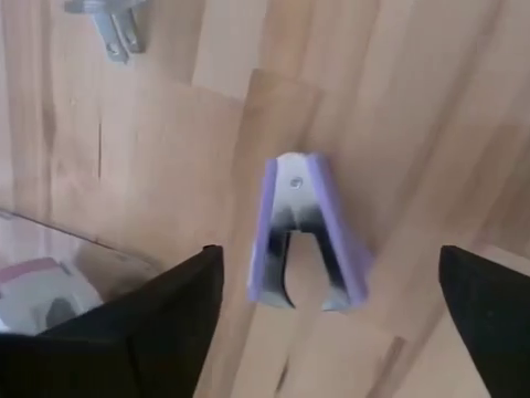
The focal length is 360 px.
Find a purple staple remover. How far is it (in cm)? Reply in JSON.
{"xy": [298, 209], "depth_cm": 12.3}
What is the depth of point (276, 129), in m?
0.130
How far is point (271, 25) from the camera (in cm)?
11.9
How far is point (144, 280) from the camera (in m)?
0.170
